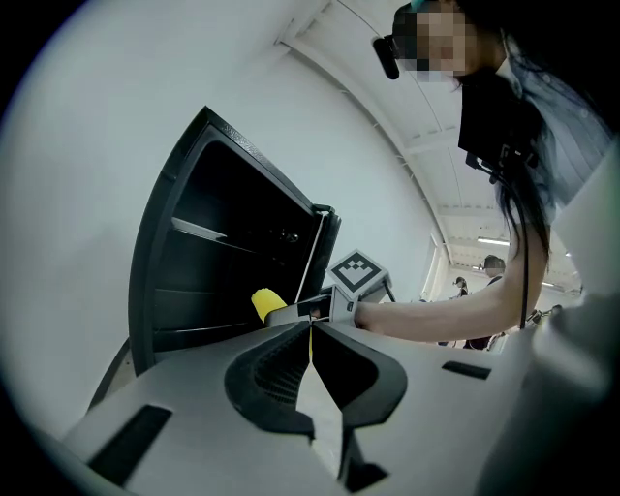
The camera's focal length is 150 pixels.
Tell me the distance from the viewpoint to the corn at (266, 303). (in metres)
The camera is 0.241 m from the corn at (266, 303).

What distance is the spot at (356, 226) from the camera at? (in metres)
That's 1.414 m.

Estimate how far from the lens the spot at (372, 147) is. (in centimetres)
It's roughly 148.0 cm from the lens.

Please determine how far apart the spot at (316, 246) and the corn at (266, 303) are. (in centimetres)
Just about 21.8 cm.

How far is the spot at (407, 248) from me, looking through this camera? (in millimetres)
Maybe 2150 mm.

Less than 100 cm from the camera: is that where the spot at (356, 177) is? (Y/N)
N

